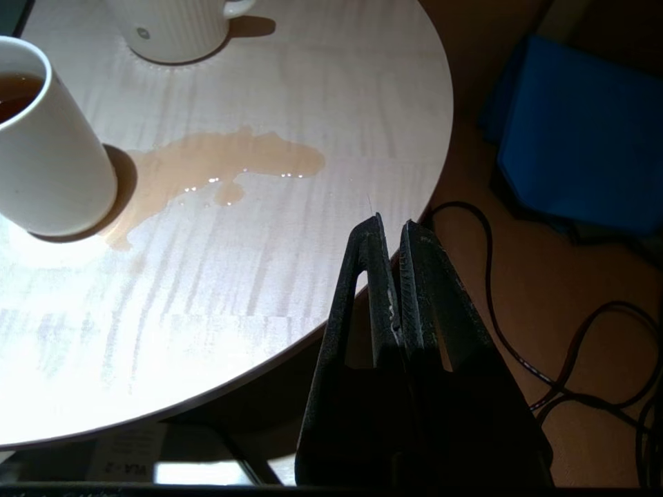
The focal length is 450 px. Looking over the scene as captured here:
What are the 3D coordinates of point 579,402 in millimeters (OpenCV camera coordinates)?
(310, 193, 530)

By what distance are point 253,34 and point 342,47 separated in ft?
0.275

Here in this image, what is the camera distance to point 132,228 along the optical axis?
308mm

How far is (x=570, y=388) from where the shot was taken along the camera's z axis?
1.762 ft

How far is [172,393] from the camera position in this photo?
25.3 centimetres

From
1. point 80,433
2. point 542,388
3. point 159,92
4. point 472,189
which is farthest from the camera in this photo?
point 472,189

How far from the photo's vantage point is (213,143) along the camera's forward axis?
34.4cm

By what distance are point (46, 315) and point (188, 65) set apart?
231 millimetres

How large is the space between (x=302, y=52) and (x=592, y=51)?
514 millimetres

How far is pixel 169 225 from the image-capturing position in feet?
1.013

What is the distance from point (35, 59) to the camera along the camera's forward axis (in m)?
0.248

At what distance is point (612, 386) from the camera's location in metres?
0.538

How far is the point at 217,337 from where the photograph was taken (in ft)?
0.880

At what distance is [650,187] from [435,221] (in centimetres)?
31.8

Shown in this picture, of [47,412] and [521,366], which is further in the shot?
[521,366]

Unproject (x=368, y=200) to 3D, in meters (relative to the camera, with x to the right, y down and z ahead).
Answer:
(0.027, -0.034, 0.315)

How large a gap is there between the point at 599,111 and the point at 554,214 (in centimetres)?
16.3

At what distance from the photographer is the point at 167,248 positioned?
30.0 centimetres

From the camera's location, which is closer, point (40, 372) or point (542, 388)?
point (40, 372)

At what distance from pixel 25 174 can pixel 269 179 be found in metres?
0.144

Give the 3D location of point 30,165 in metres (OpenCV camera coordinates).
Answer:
(-0.156, -0.043, 0.239)

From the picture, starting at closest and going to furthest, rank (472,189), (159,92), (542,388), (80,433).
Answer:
(80,433)
(159,92)
(542,388)
(472,189)
